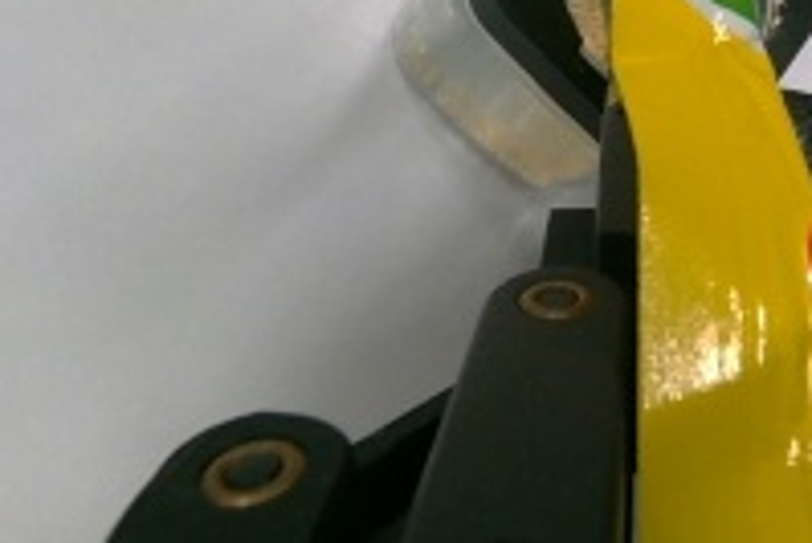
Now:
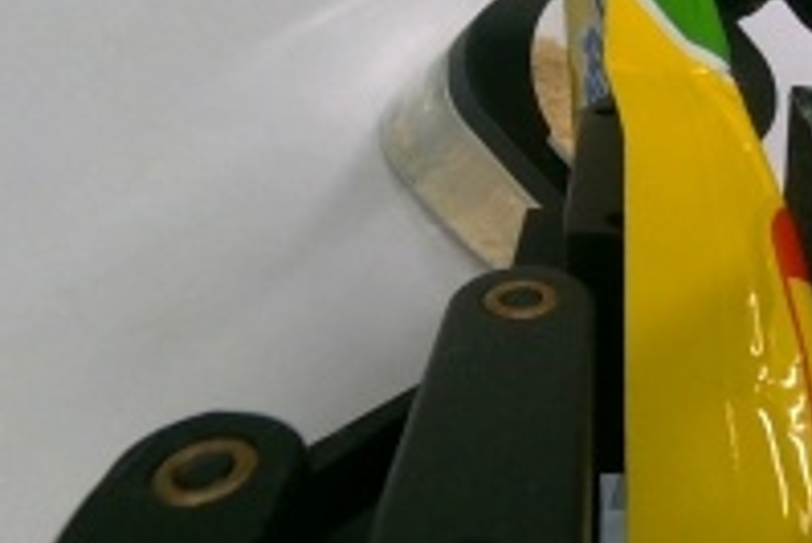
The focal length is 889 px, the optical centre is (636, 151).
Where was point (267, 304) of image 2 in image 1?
[287, 226]
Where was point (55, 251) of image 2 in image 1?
[59, 182]
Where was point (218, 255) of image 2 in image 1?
[232, 178]
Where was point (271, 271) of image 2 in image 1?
[289, 192]
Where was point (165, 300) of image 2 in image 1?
[180, 227]
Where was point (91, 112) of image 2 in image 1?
[82, 31]
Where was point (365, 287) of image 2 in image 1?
[388, 204]
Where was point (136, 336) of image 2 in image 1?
[155, 267]
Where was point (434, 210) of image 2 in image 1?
[455, 120]
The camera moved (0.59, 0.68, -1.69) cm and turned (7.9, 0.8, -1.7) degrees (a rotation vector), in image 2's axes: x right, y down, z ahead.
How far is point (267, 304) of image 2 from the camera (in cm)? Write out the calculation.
Match in image 1: (287, 226)
Lens distortion: small
With the camera's turn undone = (287, 226) rotated by (-7.9, -0.8, 1.7) degrees = (261, 342)
Disparity in y = 342 - 304 = 38 px
Pixels from centre = 342 - 151 = 191 px
Depth = (focal length * move down - pixels from centre * move ahead) / disparity = (889 * 0.68 - 191 * (-1.69)) / 38 = (604.52 - (-322.79)) / 38 = 927.31 / 38 = 24.4 cm
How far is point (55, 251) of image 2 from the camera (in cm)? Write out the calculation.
Match in image 1: (59, 182)
Lens distortion: small
With the camera's turn undone = (59, 182) rotated by (-7.9, -0.8, 1.7) degrees = (31, 289)
Disparity in y = 289 - 251 = 38 px
Pixels from centre = 289 - 151 = 138 px
Depth = (focal length * move down - pixels from centre * move ahead) / disparity = (889 * 0.68 - 138 * (-1.69)) / 38 = (604.52 - (-233.22)) / 38 = 837.74 / 38 = 22.0 cm
